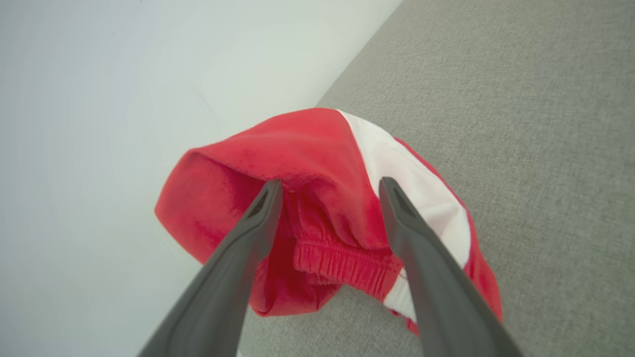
What distance is pixel <526, 93> from the camera at, in centimeters? Use a full sentence. The photo places pixel <526, 93> at a depth of 18.7 cm.
What distance is pixel <496, 58> from the camera at, in centimeters? Use a full sentence. The photo places pixel <496, 58> at a depth of 22.5 cm.
What distance is pixel <365, 70> from the camera at, in centimeters? Use a full sentence. The photo places pixel <365, 70> at a depth of 35.2 cm.
What distance is pixel <171, 100> from the camera at, in centimeters? Use a full sentence. The photo places pixel <171, 100> at a depth of 34.2 cm.
What distance is pixel <162, 251> from the camera at, in centimeters? Use a full sentence. The photo places pixel <162, 251> at a depth of 41.4 cm.
What distance is pixel <95, 253> from the camera at, in centimeters? Use a full sentence. The photo places pixel <95, 253> at a depth of 35.1 cm.
How far away does pixel <141, 131> sit from the point where this was shot, in centimeters? Use a full sentence. The depth of pixel <141, 131> is 33.4 cm.
